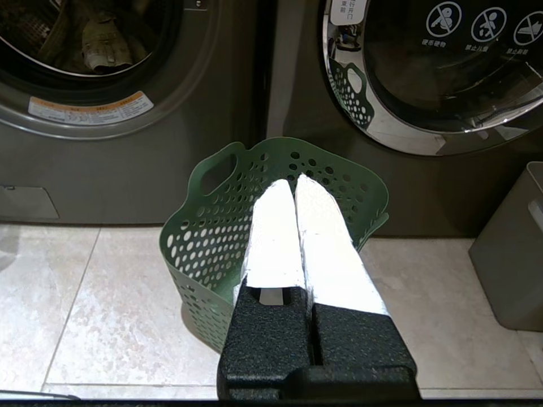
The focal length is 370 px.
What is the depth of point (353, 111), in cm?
68.4
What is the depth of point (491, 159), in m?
0.781
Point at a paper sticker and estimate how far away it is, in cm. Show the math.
Location: (110, 113)
Edges: (29, 112), (152, 106)
Size in pixels = √((152 − 29)² + (112 − 106)²) = 123 px
Physical size ≈ 24.3 cm
Depth = focal length × physical size / size in pixels = 370 × 24.3 / 123 = 73.1 cm
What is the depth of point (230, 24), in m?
0.602
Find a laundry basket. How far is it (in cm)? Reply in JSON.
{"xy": [205, 232], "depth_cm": 68.6}
